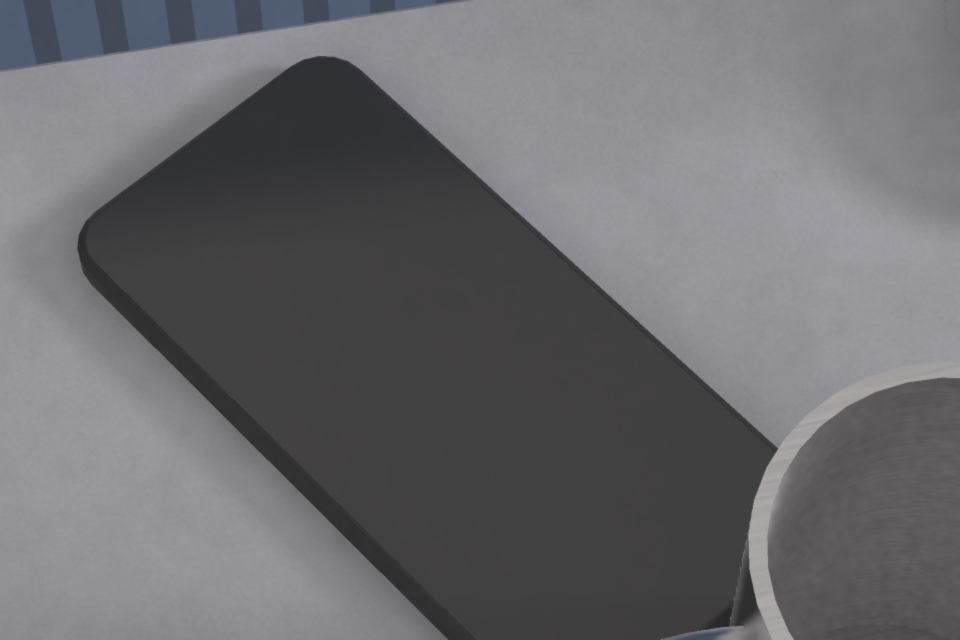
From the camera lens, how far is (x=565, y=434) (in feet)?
1.943

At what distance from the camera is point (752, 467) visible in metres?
0.589

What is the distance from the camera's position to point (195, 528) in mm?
590

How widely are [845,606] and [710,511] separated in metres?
0.035

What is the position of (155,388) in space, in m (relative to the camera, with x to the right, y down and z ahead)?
(-0.067, 0.014, 0.606)

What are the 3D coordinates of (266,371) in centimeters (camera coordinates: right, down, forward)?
(-4.4, 1.0, 59.9)

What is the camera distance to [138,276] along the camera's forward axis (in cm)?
61.0

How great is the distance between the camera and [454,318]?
1.987 feet

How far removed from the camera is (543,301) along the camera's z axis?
1.994 feet

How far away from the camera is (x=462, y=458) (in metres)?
0.589

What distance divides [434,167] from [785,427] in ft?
0.305

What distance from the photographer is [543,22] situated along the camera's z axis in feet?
2.142

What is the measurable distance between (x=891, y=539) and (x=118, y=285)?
0.562 ft

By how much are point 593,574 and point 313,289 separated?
0.086 meters

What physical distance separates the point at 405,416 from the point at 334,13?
1.865 ft

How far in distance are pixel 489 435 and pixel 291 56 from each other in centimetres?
10.8

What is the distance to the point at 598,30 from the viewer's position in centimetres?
65.2

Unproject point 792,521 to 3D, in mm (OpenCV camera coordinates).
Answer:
(54, 35, 512)

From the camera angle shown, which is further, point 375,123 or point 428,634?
point 375,123
